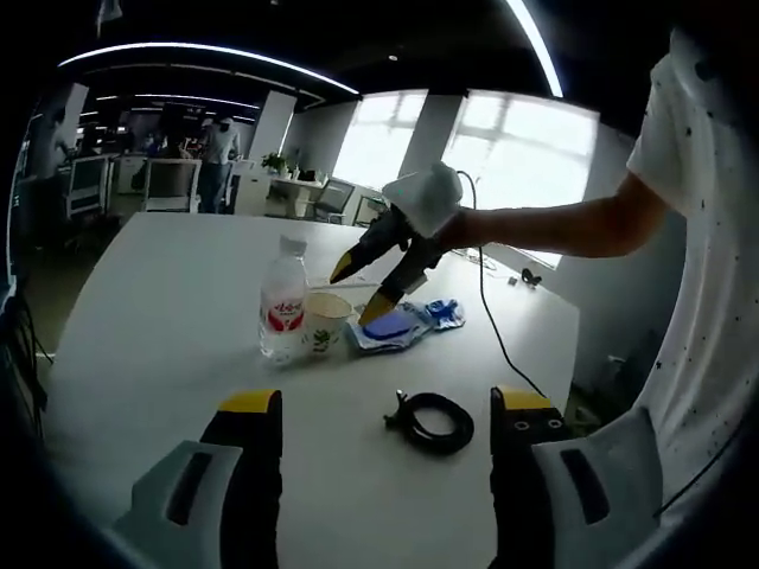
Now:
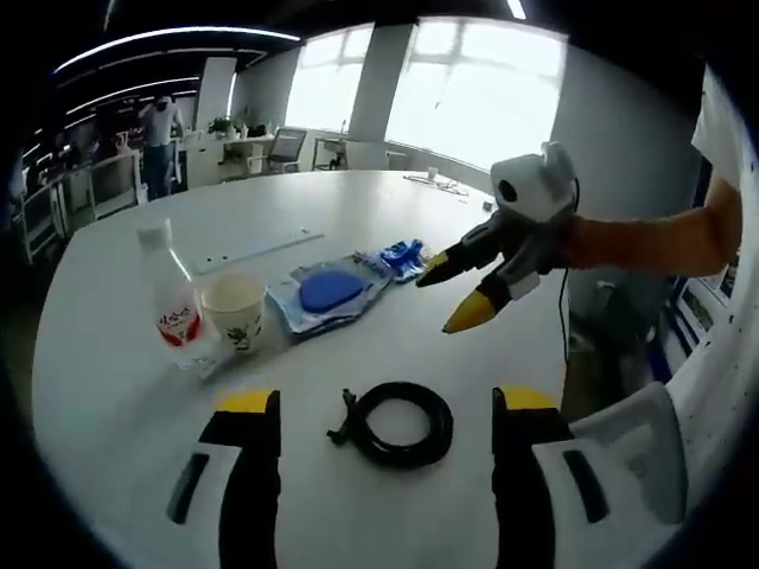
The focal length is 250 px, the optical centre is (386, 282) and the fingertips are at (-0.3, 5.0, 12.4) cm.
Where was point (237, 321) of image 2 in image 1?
[327, 326]
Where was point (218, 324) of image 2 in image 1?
[308, 325]
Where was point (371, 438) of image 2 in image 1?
[415, 425]
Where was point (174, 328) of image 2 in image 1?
[284, 316]
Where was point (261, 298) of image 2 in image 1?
[347, 314]
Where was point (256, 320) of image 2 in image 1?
[338, 331]
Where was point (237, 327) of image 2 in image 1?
[326, 330]
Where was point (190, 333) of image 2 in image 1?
[293, 324]
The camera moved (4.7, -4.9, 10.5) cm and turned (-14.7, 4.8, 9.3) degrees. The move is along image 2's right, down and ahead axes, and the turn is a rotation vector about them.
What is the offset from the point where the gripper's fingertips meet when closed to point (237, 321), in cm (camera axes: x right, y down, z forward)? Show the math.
In image 1: (327, 326)
Lens distortion: too large to triangulate
Estimated depth ~ 21.1 cm
Right of the camera ~ -14.6 cm
Down from the camera ~ 3.8 cm
From the fingertips = (right, down, depth) - fingertips = (-14.6, 3.8, 21.1) - (-0.3, 5.0, 12.4) = (-14.3, -1.2, 8.7) cm
If I closed now, would that point be between the fingertips? no
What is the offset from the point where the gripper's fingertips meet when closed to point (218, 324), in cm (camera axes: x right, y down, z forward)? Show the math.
In image 1: (308, 325)
Lens distortion: too large to triangulate
Estimated depth ~ 20.9 cm
Right of the camera ~ -17.0 cm
Down from the camera ~ 4.2 cm
From the fingertips = (right, down, depth) - fingertips = (-17.0, 4.2, 20.9) - (-0.3, 5.0, 12.4) = (-16.7, -0.8, 8.5) cm
If I closed now, would that point be between the fingertips? no
